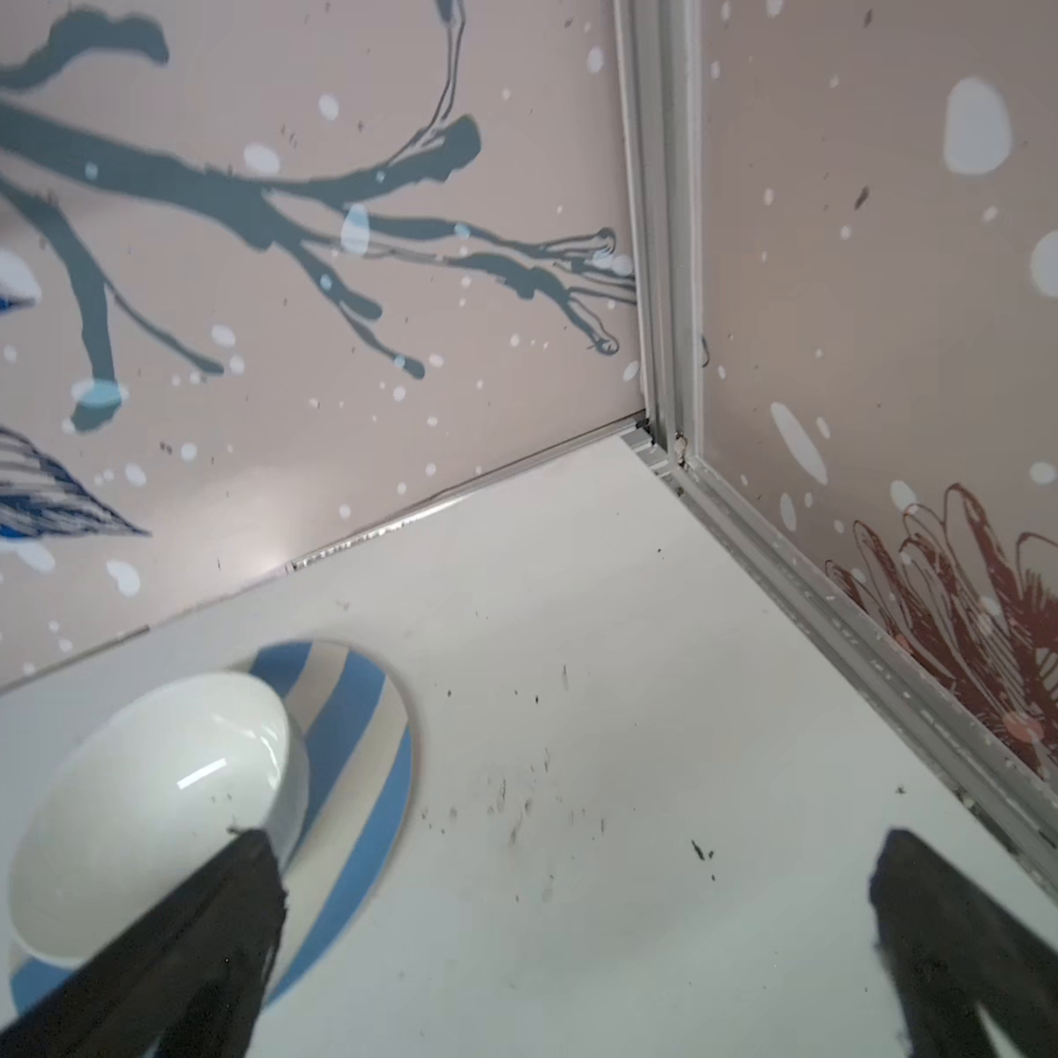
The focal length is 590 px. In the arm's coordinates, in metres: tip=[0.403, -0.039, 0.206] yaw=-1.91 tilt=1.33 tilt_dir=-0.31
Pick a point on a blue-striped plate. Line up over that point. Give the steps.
Blue-striped plate: pixel (370, 725)
Where the gripper would land: below the picture
Offset right in the picture ≈ -0.144 m
Offset up in the picture ≈ 0.151 m
Picture right, in the arm's axes = (cos(yaw), sin(yaw)) = (cos(-1.91), sin(-1.91)) = (-0.333, -0.943)
Picture up, in the arm's axes = (-sin(yaw), cos(yaw)) = (0.943, -0.333)
Move = offset right × picture right + offset up × picture up = -0.144 × (-0.333, -0.943) + 0.151 × (0.943, -0.333) = (0.190, 0.086) m
New position = tip + move = (0.403, -0.039) + (0.190, 0.086) = (0.593, 0.047) m
Length of the move = √(0.190² + 0.086²) = 0.209 m
Lined up before the move (within 0.02 m)? 0.209 ≥ 0.02, so no
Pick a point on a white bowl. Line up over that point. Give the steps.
White bowl: pixel (163, 786)
Where the gripper would land: below the picture
Offset right in the picture ≈ -0.229 m
Offset up in the picture ≈ 0.105 m
Picture right, in the arm's axes = (cos(yaw), sin(yaw)) = (cos(-1.91), sin(-1.91)) = (-0.333, -0.943)
Picture up, in the arm's axes = (-sin(yaw), cos(yaw)) = (0.943, -0.333)
Move = offset right × picture right + offset up × picture up = -0.229 × (-0.333, -0.943) + 0.105 × (0.943, -0.333) = (0.175, 0.181) m
New position = tip + move = (0.403, -0.039) + (0.175, 0.181) = (0.578, 0.142) m
Length of the move = √(0.175² + 0.181²) = 0.252 m
Lined up before the move (within 0.02 m)? 0.252 ≥ 0.02, so no
